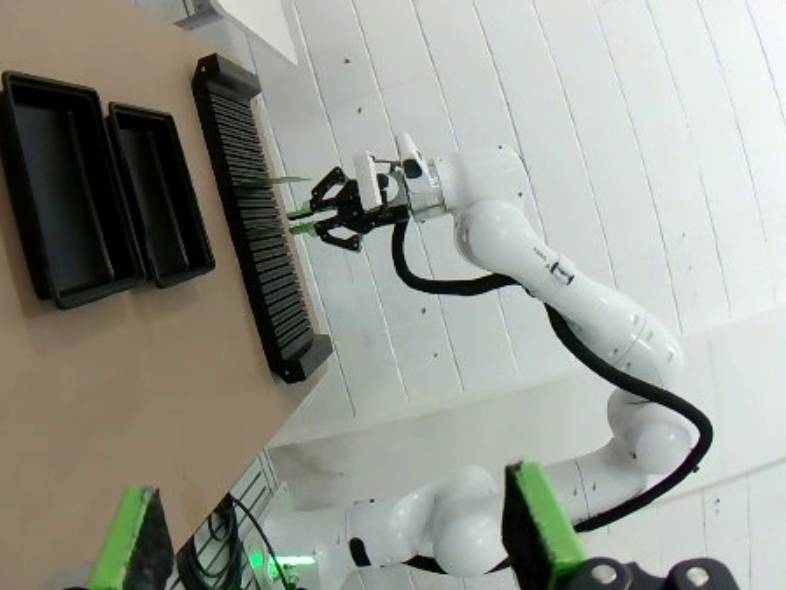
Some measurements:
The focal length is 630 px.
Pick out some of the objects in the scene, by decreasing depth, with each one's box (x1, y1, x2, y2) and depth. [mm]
- black slotted rack: [193, 54, 333, 383], 889 mm
- black plastic tray: [107, 103, 214, 287], 677 mm

